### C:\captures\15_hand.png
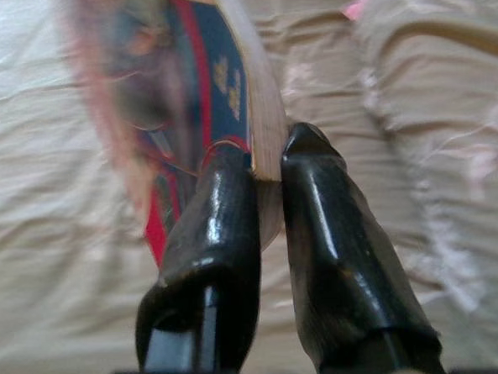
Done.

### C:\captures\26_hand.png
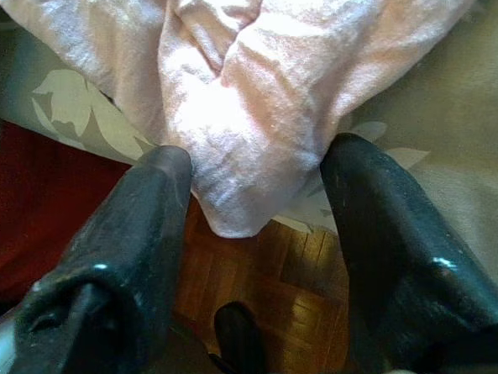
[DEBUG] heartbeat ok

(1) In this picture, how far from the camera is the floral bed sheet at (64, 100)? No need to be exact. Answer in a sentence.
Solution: Measured from the camera, the floral bed sheet at (64, 100) is 16 centimetres away.
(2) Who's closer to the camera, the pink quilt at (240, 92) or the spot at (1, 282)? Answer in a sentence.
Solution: Between the pink quilt at (240, 92) and the spot at (1, 282), the one more in the foreground is the pink quilt at (240, 92).
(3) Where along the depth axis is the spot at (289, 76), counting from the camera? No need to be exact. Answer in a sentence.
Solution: The spot at (289, 76) appears at a camera distance of 8 centimetres.
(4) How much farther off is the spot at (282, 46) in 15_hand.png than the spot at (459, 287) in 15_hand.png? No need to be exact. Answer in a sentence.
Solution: The offset in depth of the spot at (282, 46) in 15_hand.png relative to the spot at (459, 287) in 15_hand.png is 25 centimetres.
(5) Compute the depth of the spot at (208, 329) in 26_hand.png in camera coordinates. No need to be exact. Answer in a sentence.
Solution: The camera depth at the spot at (208, 329) in 26_hand.png is 62 centimetres.
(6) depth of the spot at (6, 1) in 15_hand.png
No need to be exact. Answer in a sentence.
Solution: Along the camera's viewing axis, the spot at (6, 1) in 15_hand.png is 65 centimetres out.
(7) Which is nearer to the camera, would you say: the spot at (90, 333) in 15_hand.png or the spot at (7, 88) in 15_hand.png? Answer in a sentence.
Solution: Of the spot at (90, 333) in 15_hand.png and the spot at (7, 88) in 15_hand.png, the lower depth value goes to the spot at (90, 333) in 15_hand.png.
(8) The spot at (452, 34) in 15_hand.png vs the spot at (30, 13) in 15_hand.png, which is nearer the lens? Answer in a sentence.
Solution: Checking the spot at (452, 34) in 15_hand.png against the spot at (30, 13) in 15_hand.png, the one with less depth is the spot at (452, 34) in 15_hand.png.
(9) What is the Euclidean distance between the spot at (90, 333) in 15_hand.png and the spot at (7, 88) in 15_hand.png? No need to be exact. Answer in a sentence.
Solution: The straight-line distance between the spot at (90, 333) in 15_hand.png and the spot at (7, 88) in 15_hand.png is 42 centimetres.
